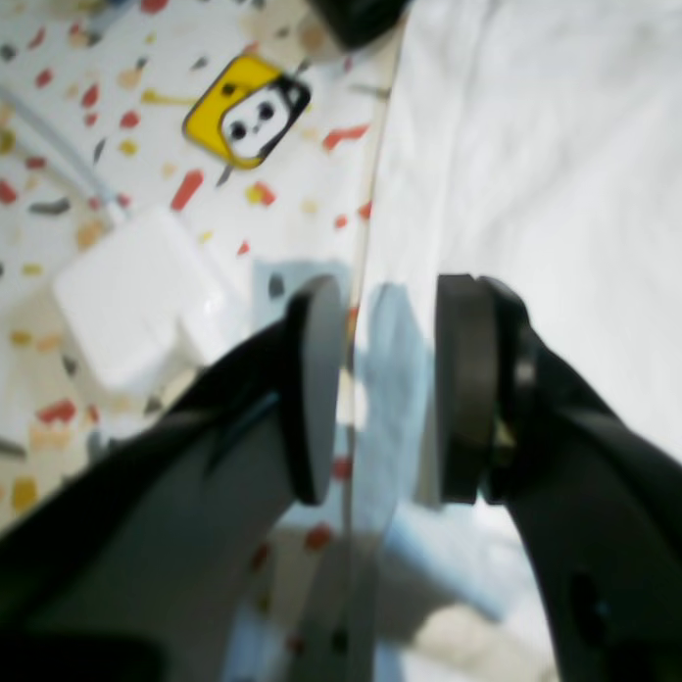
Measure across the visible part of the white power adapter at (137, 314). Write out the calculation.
Actual size ≈ 5.6 cm
Endpoints: (83, 355), (213, 259)
Apparent size = √((213 - 83)² + (355 - 259)²) = 162 px
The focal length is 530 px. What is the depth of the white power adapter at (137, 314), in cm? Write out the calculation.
Distance = focal length × actual size / apparent size = 530 × 5.6 / 162 = 18.3 cm
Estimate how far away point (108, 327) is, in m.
0.187
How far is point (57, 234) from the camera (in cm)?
23.2
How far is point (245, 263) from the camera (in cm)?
22.0
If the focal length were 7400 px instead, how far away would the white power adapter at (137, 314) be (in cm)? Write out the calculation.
Distance = focal length × actual size / apparent size = 7400 × 5.6 / 162 = 255.8 cm
